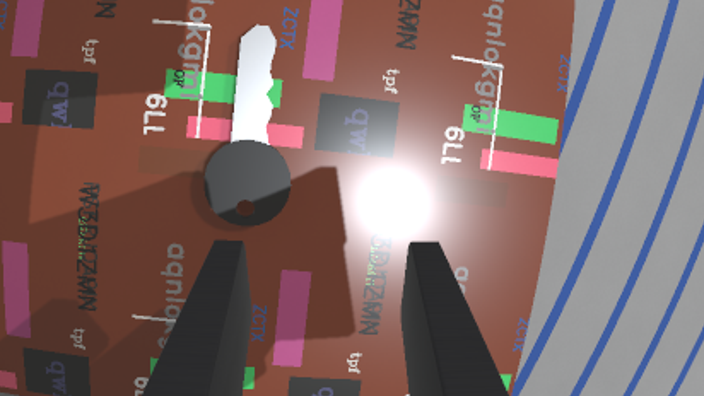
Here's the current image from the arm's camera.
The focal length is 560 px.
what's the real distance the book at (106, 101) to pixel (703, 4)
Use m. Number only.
0.172
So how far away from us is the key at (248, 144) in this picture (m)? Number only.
0.113
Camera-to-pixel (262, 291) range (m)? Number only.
0.122
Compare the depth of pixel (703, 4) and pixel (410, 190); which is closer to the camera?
pixel (410, 190)
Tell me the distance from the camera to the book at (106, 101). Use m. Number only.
0.110
